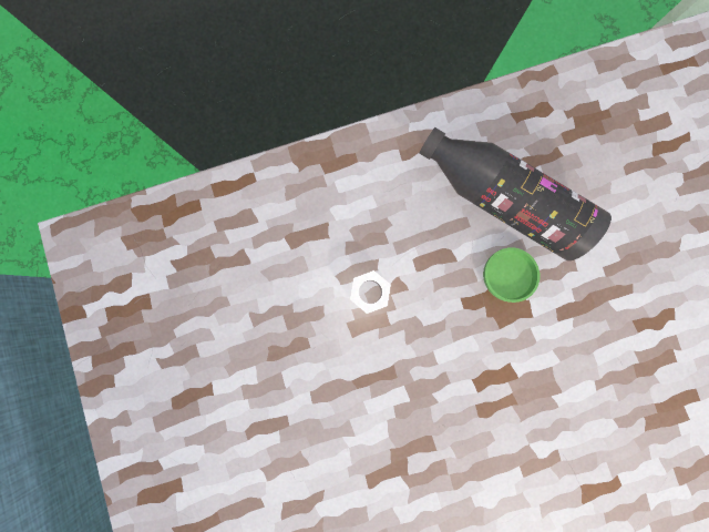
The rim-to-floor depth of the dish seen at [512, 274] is 0.9 cm.
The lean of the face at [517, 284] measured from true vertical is 90°.
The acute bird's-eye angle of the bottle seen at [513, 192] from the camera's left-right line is 33°.
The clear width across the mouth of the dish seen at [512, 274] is 5.3 cm.
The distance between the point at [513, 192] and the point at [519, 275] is 9.7 cm.
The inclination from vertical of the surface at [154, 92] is 0°.
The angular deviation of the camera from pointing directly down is 6°.
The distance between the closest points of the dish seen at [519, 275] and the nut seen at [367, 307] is 10.3 cm.
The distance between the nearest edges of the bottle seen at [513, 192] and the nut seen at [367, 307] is 11.9 cm.
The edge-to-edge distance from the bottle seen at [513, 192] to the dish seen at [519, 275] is 1.4 cm.
